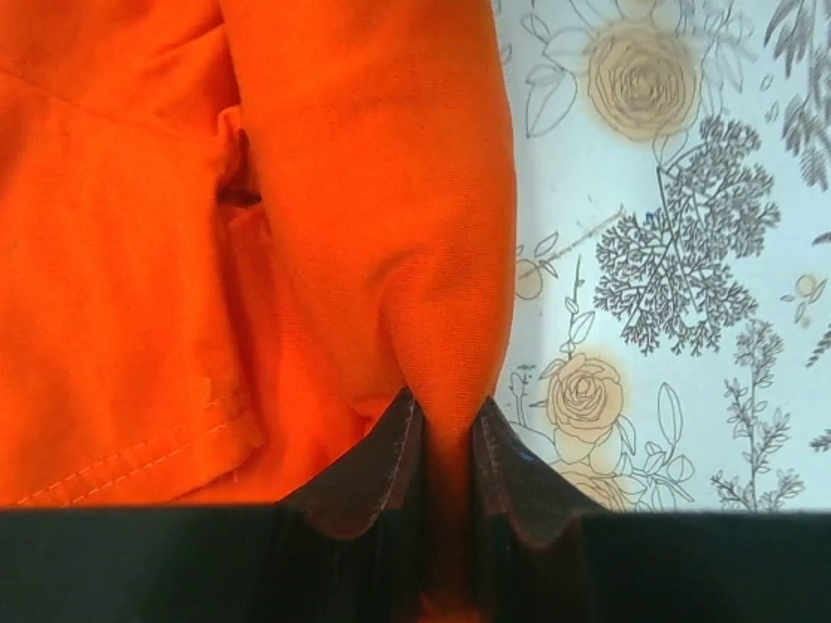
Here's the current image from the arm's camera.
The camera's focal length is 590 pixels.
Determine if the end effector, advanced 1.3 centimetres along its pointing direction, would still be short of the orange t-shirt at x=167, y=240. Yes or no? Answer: Yes
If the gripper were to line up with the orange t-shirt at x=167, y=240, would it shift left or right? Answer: Left
